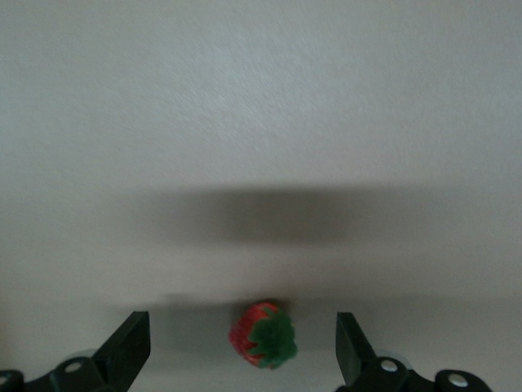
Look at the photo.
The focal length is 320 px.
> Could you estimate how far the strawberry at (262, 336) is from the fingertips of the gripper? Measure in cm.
1.4 cm
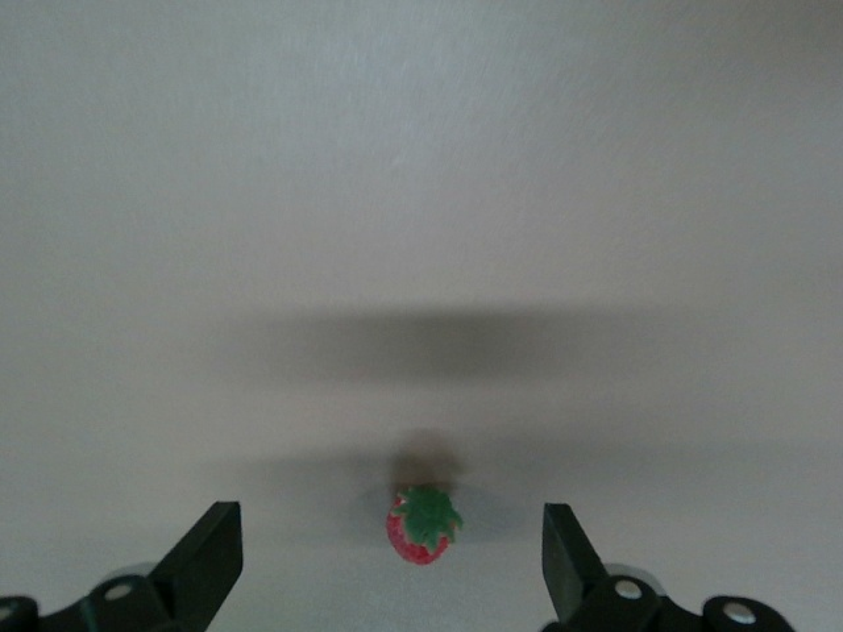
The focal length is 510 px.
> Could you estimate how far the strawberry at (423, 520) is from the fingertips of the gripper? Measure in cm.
4.9 cm
